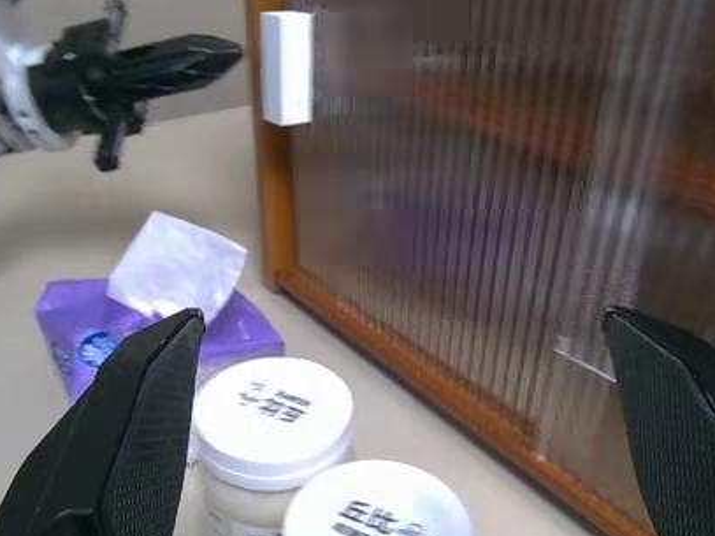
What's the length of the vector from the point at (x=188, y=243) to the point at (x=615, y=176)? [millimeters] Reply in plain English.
Estimated: 191 mm.
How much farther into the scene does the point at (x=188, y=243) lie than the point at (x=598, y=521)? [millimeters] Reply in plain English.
45 mm farther.
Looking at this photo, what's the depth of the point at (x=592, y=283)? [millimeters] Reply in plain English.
259 mm.
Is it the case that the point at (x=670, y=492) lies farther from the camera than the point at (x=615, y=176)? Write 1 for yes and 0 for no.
0
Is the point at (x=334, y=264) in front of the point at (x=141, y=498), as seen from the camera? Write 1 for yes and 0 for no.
0
